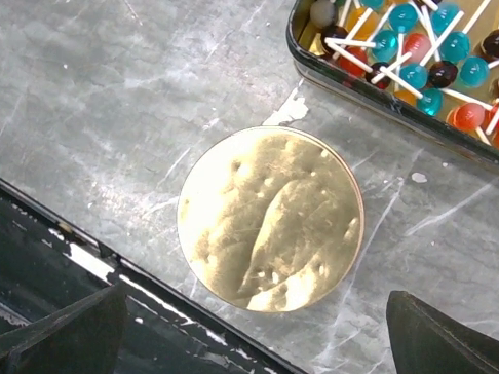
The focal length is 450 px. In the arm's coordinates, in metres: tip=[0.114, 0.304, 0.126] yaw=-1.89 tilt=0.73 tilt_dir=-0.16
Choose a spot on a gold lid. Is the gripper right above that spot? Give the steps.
Gold lid: at (271, 203)
Going straight down, the gripper lands at: (276, 267)
Offset right in the picture ≈ -0.002 m
Offset up in the picture ≈ 0.029 m
Picture right, in the arm's axes = (cos(yaw), sin(yaw)) = (cos(-1.89), sin(-1.89)) = (-0.314, -0.949)
Picture up, in the arm's axes = (-sin(yaw), cos(yaw)) = (0.949, -0.314)
Move = offset right · picture right + offset up · picture up = -0.002 · (-0.314, -0.949) + 0.029 · (0.949, -0.314) = (0.028, -0.007) m
Target = tip + move = (0.114, 0.304) + (0.028, -0.007) = (0.142, 0.297) m
Distance to move = √(0.028² + (-0.007)²) = 0.029 m
Lined up (within 0.02 m)? 0.029 ≥ 0.02, so no
